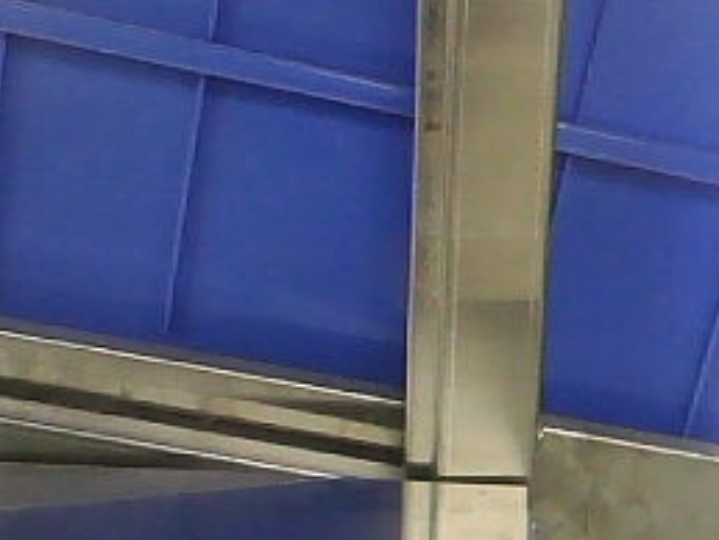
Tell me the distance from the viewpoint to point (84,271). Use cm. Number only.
74.9
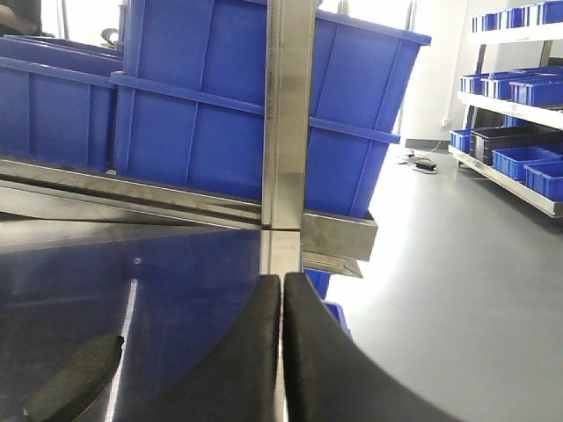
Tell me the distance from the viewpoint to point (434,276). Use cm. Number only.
237.2
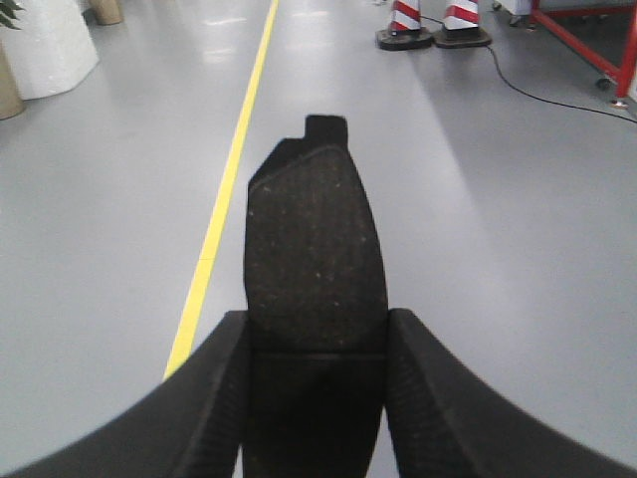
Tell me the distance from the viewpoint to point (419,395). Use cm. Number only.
9.2
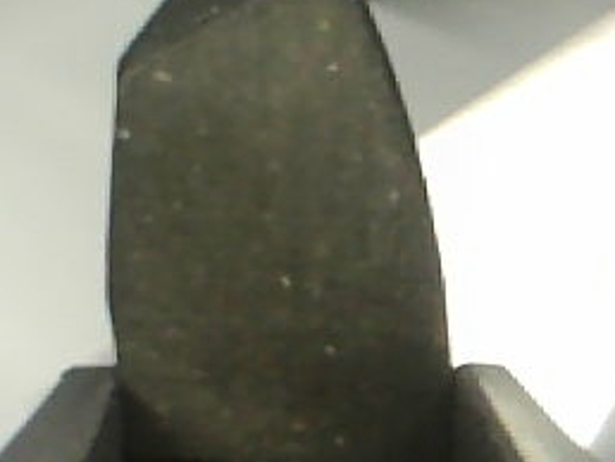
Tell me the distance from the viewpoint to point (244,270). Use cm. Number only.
11.3
